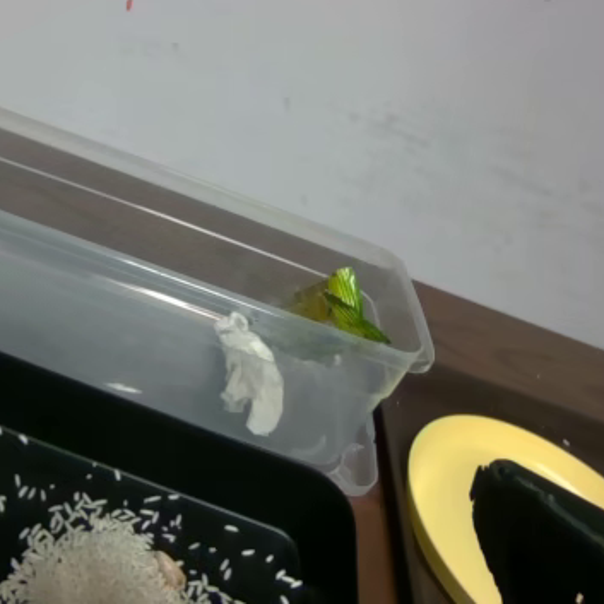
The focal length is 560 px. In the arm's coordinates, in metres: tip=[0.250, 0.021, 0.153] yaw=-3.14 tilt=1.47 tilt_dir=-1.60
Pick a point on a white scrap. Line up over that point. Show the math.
White scrap: pixel (255, 382)
Spot straight below the gripper: below the picture
Gap right in the picture ~ 0.056 m
Gap up in the picture ~ 0.165 m
Picture right, in the arm's axes = (cos(yaw), sin(yaw)) = (cos(-3.14), sin(-3.14)) = (-1.000, -0.002)
Picture up, in the arm's axes = (-sin(yaw), cos(yaw)) = (0.002, -1.000)
Move = gap right * picture right + gap up * picture up = 0.056 * (-1.000, -0.002) + 0.165 * (0.002, -1.000) = (-0.056, -0.165) m
New position = tip + move = (0.250, 0.021) + (-0.056, -0.165) = (0.194, -0.144) m
Distance to move = sqrt((-0.056)**2 + (-0.165)**2) = 0.174 m
Lined up already (within 0.02 m)? 0.174 >= 0.02, so no
